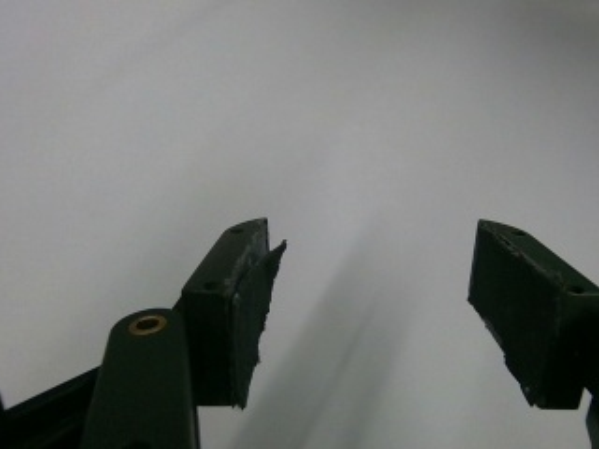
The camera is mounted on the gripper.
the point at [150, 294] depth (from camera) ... 17 centimetres
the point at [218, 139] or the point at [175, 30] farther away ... The point at [175, 30]
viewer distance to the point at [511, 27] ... 29 centimetres
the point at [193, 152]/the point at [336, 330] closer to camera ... The point at [336, 330]
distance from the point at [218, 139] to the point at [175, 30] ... 10 centimetres
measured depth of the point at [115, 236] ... 19 centimetres
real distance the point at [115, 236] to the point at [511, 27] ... 30 centimetres
